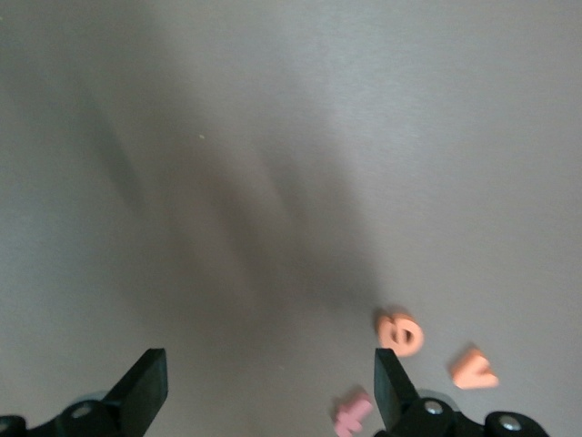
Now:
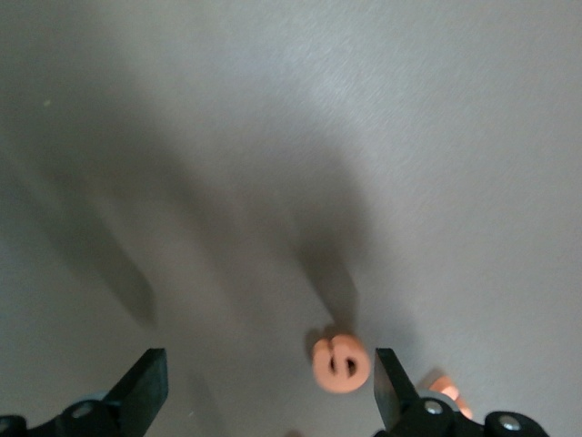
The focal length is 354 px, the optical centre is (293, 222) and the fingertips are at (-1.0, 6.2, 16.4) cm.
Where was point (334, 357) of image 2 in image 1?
[394, 329]
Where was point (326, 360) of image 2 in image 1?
[388, 330]
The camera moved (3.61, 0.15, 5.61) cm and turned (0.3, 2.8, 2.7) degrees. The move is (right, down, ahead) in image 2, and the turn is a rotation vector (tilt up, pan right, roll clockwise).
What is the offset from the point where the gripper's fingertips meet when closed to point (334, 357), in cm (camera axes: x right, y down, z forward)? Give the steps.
Same point in image 1: (394, 329)
Lens distortion: small
Corrected for the turn = (394, 329) rotated by (-0.3, -2.8, -2.7) degrees = (381, 325)
Parallax in x = 381 − 334 = 47 px
Pixels from centre = 381 − 293 = 88 px
Depth = (focal length × move right − pixels from centre × move ahead) / parallax = (354 × 3.61 − 88 × 5.61) / 47 = (1277.94 − 493.68) / 47 = 784.26 / 47 = 16.7 cm
Right of the camera = (x − centre x) × depth / focal length = (334 − 293) × 16.7 / 354 = 1.9 cm
Down from the camera = (y − centre y) × depth / focal length = (357 − 222) × 16.7 / 354 = 6.4 cm
Offset = (right, down, depth) − fingertips = (1.9, 6.4, 16.7) − (-1.0, 6.2, 16.4) = (2.9, 0.2, 0.3) cm
Is that point where the fingertips would close? maybe
